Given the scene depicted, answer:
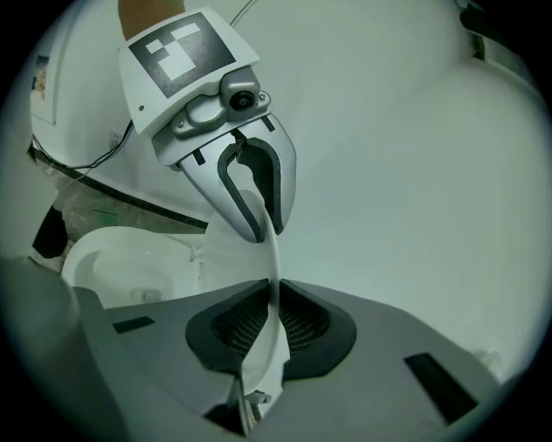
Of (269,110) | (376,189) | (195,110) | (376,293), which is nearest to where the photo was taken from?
(195,110)

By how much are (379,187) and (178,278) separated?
782 millimetres

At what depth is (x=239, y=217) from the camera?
0.110 metres

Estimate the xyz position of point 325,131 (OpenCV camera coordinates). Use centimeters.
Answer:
(24.5, -44.2, 55.3)

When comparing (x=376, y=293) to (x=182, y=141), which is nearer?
(x=182, y=141)

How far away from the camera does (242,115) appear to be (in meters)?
0.083

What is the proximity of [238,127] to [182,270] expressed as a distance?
433mm

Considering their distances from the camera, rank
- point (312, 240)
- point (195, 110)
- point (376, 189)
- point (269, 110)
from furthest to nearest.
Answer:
point (312, 240), point (376, 189), point (269, 110), point (195, 110)

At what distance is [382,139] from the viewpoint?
17.99 inches

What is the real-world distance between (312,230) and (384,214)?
1.027ft

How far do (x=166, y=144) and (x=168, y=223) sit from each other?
93.6 cm

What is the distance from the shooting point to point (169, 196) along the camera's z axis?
2.208 ft

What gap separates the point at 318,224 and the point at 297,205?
0.566ft

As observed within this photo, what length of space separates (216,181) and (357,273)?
0.525 m

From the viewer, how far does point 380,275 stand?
1.202 ft

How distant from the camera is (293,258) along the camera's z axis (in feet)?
2.073

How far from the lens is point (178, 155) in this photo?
0.079 m

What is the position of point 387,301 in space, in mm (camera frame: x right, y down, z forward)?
(368, 271, 321)

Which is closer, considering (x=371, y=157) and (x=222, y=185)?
(x=222, y=185)

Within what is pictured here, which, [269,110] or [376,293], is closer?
[269,110]

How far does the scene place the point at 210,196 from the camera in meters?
0.098

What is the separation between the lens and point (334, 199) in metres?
0.568

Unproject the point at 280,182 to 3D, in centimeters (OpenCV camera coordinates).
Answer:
(0.4, -3.4, 11.2)
